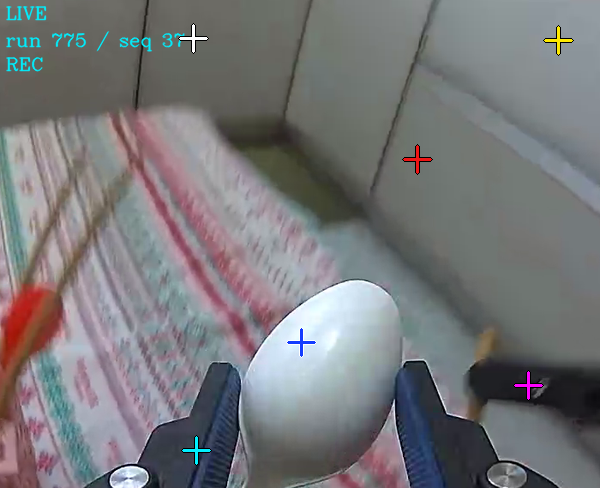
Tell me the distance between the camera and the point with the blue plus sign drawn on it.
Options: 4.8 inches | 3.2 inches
4.8 inches
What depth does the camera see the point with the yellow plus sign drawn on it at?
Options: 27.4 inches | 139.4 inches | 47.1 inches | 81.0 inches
27.4 inches
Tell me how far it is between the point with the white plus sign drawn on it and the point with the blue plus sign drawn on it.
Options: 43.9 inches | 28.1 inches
43.9 inches
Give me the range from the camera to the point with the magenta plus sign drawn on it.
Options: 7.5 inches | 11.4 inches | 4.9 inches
7.5 inches
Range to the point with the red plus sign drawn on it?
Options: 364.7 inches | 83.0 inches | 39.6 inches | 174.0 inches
39.6 inches
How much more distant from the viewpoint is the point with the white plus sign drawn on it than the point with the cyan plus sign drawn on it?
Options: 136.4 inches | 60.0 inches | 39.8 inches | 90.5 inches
39.8 inches
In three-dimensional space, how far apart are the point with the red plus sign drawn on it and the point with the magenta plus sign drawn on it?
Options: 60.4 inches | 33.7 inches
33.7 inches
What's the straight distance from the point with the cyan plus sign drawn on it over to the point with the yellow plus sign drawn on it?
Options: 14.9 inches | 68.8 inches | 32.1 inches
32.1 inches
